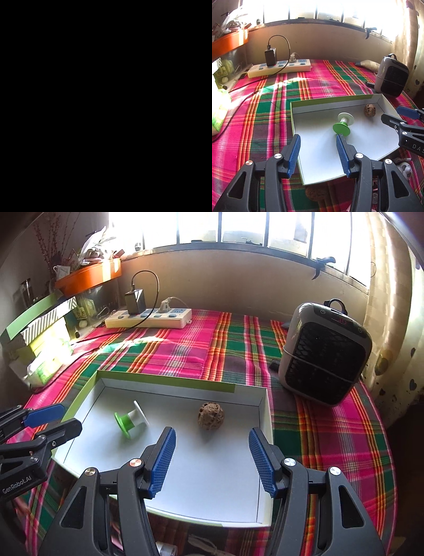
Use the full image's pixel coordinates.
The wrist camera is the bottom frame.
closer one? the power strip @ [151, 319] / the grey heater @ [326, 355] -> The grey heater
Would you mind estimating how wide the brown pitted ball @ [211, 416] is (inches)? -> 1.1 in
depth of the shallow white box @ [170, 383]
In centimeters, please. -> 19.6 cm
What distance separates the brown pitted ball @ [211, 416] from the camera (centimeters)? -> 16.6 cm
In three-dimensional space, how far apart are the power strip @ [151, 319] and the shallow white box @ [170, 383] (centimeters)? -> 24.2 cm
